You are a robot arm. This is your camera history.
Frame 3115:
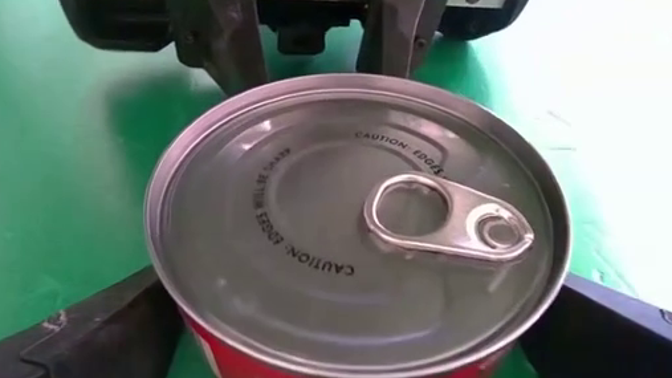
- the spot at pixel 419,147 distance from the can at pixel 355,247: 3 cm
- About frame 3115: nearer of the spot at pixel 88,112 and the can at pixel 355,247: the can at pixel 355,247
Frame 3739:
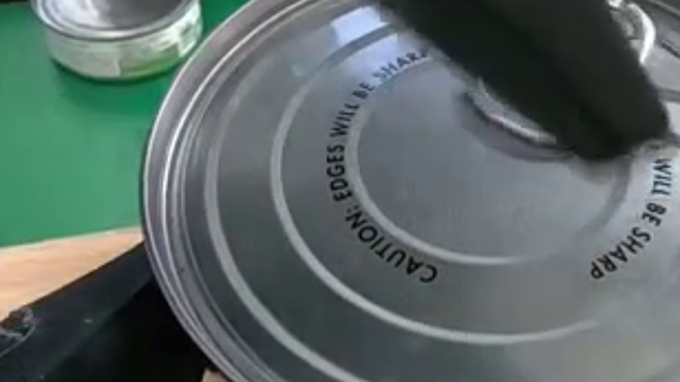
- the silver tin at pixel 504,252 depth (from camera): 8 cm
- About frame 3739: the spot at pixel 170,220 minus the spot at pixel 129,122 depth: -30 cm
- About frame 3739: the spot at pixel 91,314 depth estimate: 8 cm
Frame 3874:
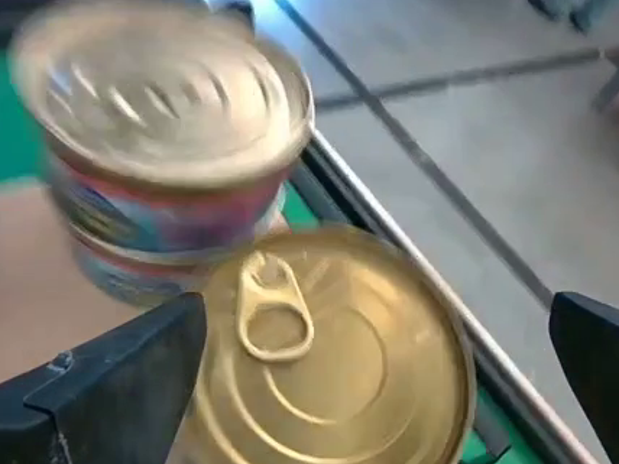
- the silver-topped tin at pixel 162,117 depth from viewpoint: 15 cm
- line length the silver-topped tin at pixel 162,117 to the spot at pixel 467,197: 184 cm
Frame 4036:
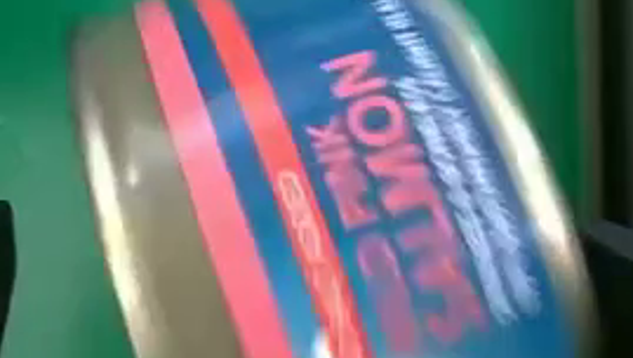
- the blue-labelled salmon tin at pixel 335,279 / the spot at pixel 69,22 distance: 12 cm
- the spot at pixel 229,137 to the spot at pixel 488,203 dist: 3 cm
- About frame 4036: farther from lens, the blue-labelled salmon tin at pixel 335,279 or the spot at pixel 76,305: the spot at pixel 76,305
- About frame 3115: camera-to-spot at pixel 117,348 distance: 7 cm
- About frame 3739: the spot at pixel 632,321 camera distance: 7 cm
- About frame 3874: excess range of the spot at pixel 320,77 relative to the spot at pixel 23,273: 191 cm
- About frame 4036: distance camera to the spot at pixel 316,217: 8 cm
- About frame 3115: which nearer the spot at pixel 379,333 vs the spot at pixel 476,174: the spot at pixel 379,333
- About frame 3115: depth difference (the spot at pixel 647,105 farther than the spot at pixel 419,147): 8 cm
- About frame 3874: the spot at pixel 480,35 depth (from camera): 276 cm
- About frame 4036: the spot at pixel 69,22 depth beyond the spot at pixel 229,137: 9 cm
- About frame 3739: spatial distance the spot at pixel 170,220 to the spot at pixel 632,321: 5 cm
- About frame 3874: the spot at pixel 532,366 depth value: 142 cm
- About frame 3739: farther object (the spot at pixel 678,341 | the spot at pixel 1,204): the spot at pixel 1,204
